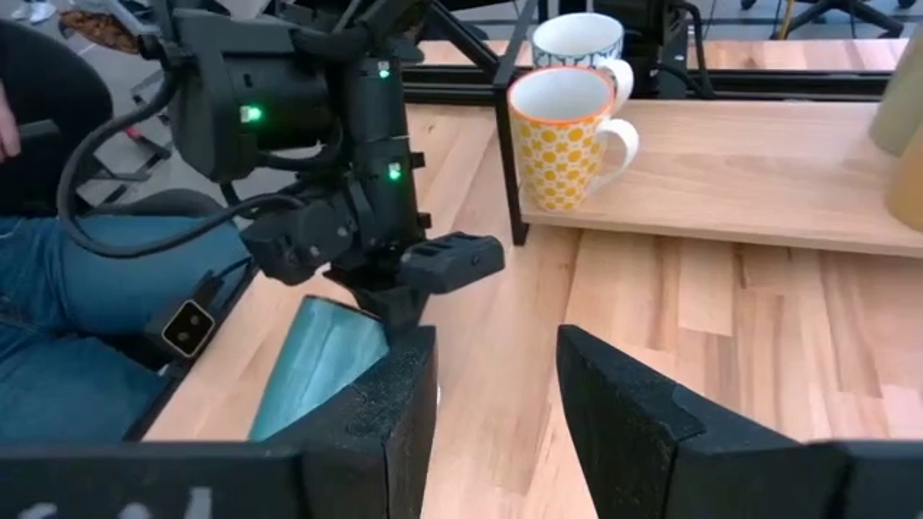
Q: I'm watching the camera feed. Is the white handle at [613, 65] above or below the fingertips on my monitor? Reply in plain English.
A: The white handle at [613, 65] appears above the fingertips in the camera image.
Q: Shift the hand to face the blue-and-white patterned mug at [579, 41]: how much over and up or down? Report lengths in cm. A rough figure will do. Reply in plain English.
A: Correction is 10 centimeters to the right and 9 centimeters up.
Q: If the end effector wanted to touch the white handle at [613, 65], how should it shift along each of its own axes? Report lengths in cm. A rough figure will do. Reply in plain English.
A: The fingertips will meet the white handle at [613, 65] after a gripper-frame move of 12 centimeters to the right, 7 centimeters up and 35 centimeters forward.
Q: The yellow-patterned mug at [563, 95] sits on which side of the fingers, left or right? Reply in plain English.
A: Right, that's it.
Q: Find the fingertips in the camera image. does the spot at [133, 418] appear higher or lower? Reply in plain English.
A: In the camera image, the spot at [133, 418] appears lower than the fingertips.
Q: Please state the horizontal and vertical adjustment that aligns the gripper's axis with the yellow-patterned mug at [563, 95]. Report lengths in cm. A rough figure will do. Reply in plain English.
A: To line the gripper up with the yellow-patterned mug at [563, 95] in its own frame, it should move 8 centimeters to the right and 5 centimeters up.
